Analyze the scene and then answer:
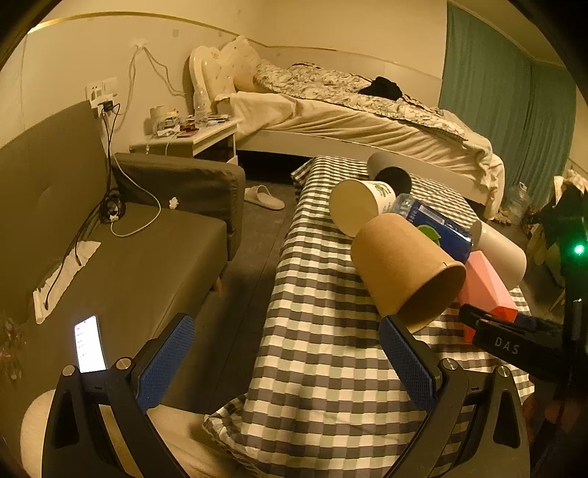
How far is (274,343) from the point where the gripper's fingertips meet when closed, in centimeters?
5.5

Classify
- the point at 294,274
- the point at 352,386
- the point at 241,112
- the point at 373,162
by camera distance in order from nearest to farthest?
1. the point at 352,386
2. the point at 294,274
3. the point at 373,162
4. the point at 241,112

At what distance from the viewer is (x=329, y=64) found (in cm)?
183.2

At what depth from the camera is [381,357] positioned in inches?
6.35

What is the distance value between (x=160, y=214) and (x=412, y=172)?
1.252 metres

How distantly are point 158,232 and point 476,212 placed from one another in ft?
6.301

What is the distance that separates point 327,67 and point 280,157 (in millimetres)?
1544

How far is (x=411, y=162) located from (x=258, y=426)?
4.369 ft

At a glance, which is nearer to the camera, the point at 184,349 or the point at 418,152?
the point at 184,349

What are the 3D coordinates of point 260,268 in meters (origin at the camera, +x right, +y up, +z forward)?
(-0.099, -0.065, 0.875)

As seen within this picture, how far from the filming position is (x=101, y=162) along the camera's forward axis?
0.541 m

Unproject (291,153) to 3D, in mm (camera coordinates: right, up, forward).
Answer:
(32, 555, 1196)

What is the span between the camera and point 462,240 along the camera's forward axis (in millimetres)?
191

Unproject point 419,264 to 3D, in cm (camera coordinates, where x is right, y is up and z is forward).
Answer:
(9.2, -0.9, 13.7)

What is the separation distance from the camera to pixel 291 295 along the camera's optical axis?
0.204 m

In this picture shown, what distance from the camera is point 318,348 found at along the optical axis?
0.168 metres

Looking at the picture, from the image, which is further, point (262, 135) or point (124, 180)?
point (262, 135)

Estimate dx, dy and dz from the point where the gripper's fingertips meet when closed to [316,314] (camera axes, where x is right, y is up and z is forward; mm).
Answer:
(27, -20, 61)

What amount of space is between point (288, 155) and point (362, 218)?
52.13 inches

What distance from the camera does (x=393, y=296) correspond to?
144mm

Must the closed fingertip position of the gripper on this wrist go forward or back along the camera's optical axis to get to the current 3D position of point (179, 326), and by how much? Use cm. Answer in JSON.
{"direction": "back", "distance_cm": 4.0}

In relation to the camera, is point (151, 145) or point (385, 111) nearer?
point (151, 145)

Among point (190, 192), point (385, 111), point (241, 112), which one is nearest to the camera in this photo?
point (190, 192)

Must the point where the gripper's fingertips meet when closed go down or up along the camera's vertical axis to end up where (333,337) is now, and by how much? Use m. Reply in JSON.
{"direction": "down", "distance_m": 0.036}

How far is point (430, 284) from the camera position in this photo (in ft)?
0.604

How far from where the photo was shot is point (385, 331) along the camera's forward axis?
10.0cm

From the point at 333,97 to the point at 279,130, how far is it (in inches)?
15.52
